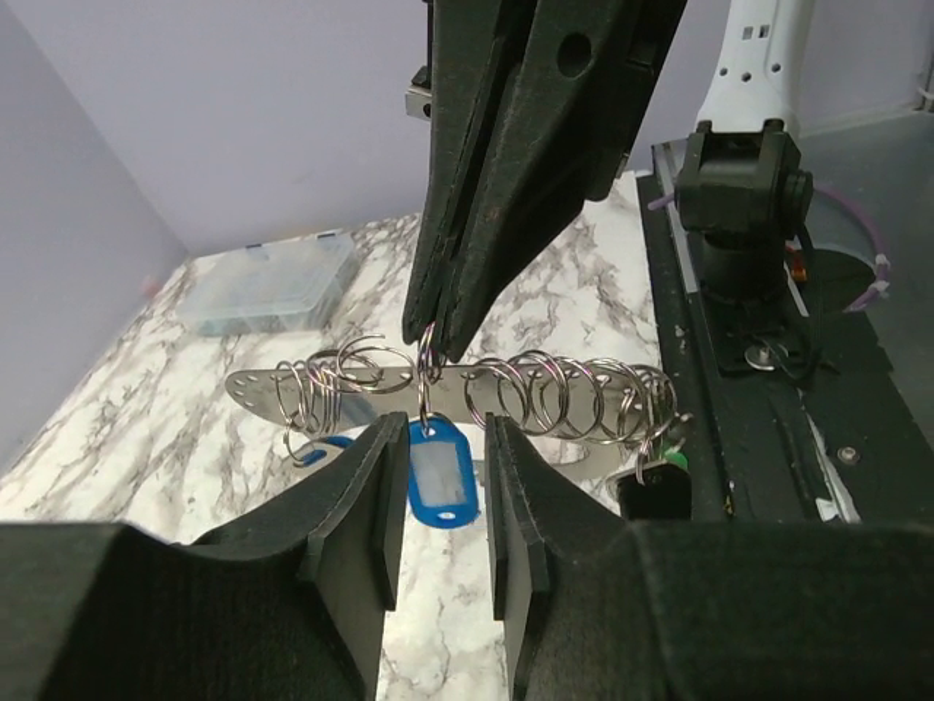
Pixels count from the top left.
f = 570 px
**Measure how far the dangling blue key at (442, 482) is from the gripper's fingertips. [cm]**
2.0 centimeters.

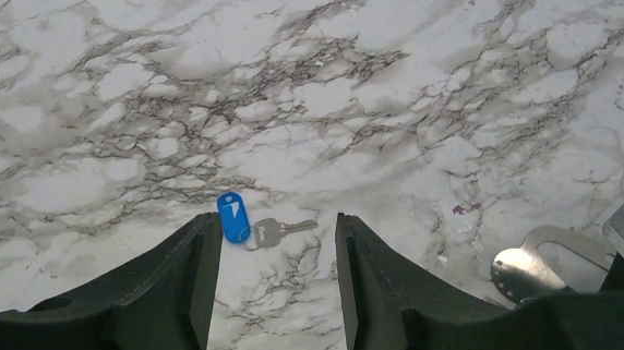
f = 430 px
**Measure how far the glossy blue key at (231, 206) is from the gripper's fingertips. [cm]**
22.4 centimeters.

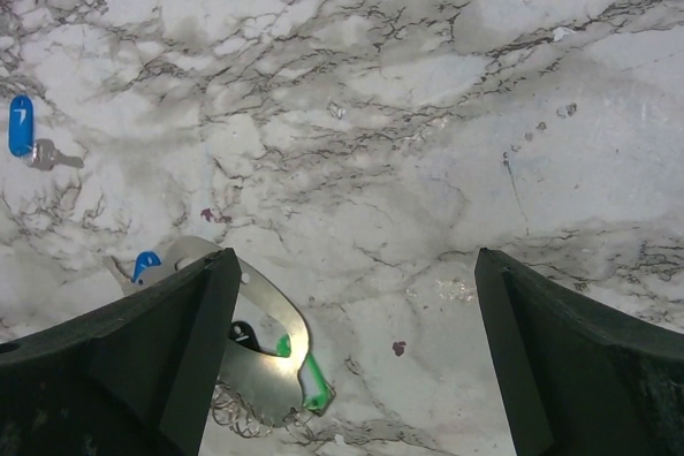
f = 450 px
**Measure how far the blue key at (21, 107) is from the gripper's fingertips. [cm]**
35.5 centimeters.

